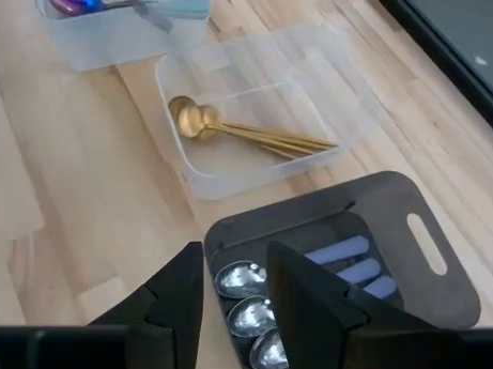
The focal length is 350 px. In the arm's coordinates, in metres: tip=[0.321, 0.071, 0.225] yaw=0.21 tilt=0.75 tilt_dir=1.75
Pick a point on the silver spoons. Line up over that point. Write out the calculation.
Silver spoons: pixel (244, 311)
Spot straight below the gripper: (210, 308)
Error right in the image ≈ 0.031 m
Error up in the image ≈ -0.004 m
Image right, in the arm's axes = (cos(yaw), sin(yaw)) = (cos(0.21), sin(0.21)) = (0.978, 0.208)
Image up, in the arm's axes = (-sin(yaw), cos(yaw)) = (-0.208, 0.978)
Move = error right × image right + error up × image up = 0.031 × (0.978, 0.208) + (-0.004) × (-0.208, 0.978) = (0.031, 0.003) m
New position = tip + move = (0.321, 0.071) + (0.031, 0.003) = (0.352, 0.074) m
Length of the move = √(0.031² + 0.003²) = 0.031 m
Already lined up (within 0.02 m)? 0.031 ≥ 0.02, so no
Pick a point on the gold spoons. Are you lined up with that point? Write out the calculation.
Gold spoons: pixel (236, 128)
Spot straight below the gripper: (210, 308)
Error right in the image ≈ 0.028 m
Error up in the image ≈ 0.190 m
Image right, in the arm's axes = (cos(yaw), sin(yaw)) = (cos(0.21), sin(0.21)) = (0.978, 0.208)
Image up, in the arm's axes = (-sin(yaw), cos(yaw)) = (-0.208, 0.978)
Move = error right × image right + error up × image up = 0.028 × (0.978, 0.208) + 0.190 × (-0.208, 0.978) = (-0.012, 0.192) m
New position = tip + move = (0.321, 0.071) + (-0.012, 0.192) = (0.309, 0.263) m
Length of the move = √((-0.012)² + 0.192²) = 0.192 m
Lined up (within 0.02 m)? 0.192 ≥ 0.02, so no
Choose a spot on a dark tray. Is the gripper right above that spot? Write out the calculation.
Dark tray: pixel (370, 257)
Spot straight below the gripper: (210, 308)
Error right in the image ≈ 0.168 m
Error up in the image ≈ 0.052 m
Image right, in the arm's axes = (cos(yaw), sin(yaw)) = (cos(0.21), sin(0.21)) = (0.978, 0.208)
Image up, in the arm's axes = (-sin(yaw), cos(yaw)) = (-0.208, 0.978)
Move = error right × image right + error up × image up = 0.168 × (0.978, 0.208) + 0.052 × (-0.208, 0.978) = (0.153, 0.086) m
New position = tip + move = (0.321, 0.071) + (0.153, 0.086) = (0.474, 0.157) m
Length of the move = √(0.153² + 0.086²) = 0.176 m
Lined up (within 0.02 m)? 0.176 ≥ 0.02, so no
